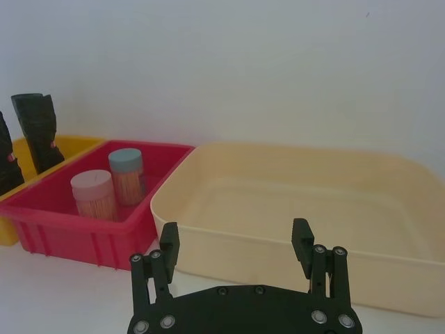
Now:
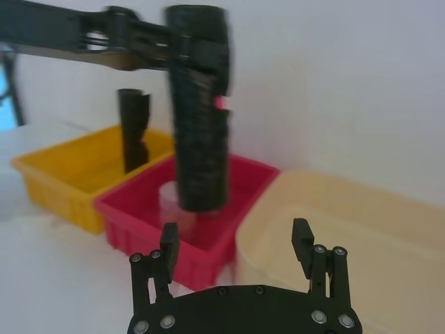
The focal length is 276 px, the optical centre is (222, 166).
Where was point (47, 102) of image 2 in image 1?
out of view
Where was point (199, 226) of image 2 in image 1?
[125, 213]
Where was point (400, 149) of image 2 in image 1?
[290, 106]
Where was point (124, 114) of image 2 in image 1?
[25, 119]
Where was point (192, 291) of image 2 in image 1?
[120, 268]
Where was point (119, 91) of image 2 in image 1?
[13, 98]
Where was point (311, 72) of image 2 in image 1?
[201, 51]
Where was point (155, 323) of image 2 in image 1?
on the gripper
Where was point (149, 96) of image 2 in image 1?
[50, 97]
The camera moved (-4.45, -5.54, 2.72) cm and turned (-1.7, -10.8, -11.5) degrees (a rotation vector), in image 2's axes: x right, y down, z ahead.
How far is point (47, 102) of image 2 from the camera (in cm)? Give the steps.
Match in image 1: out of view, so can't triangulate
Depth by eye ~ 72.0 cm
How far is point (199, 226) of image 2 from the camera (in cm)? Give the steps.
Match in image 1: (125, 213)
Lens distortion: small
Corrected for the turn = (125, 213) rotated by (1.7, 10.8, 11.5) degrees = (174, 188)
Parallax in y = 188 - 226 = -38 px
Pixels from centre = 188 - 166 = 22 px
Depth = (focal length * move down - pixels from centre * move ahead) / parallax = (276 * (-5.54) - 22 * 2.72) / (-38) = (-1529.04 - 59.84) / (-38) = -1588.88 / (-38) = 41.8 cm
